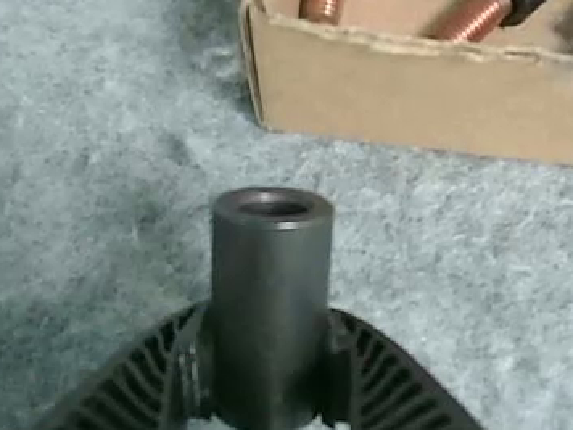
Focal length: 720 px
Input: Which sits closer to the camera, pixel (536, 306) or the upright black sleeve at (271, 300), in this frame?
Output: The upright black sleeve at (271, 300)
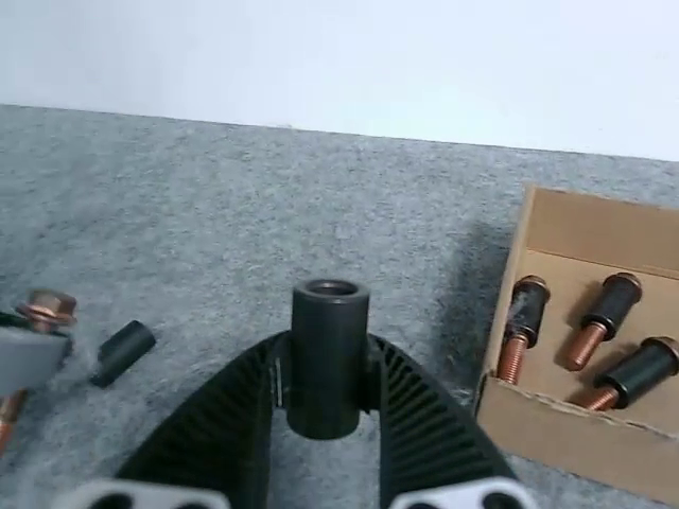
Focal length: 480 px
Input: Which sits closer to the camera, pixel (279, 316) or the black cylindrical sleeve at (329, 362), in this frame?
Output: The black cylindrical sleeve at (329, 362)
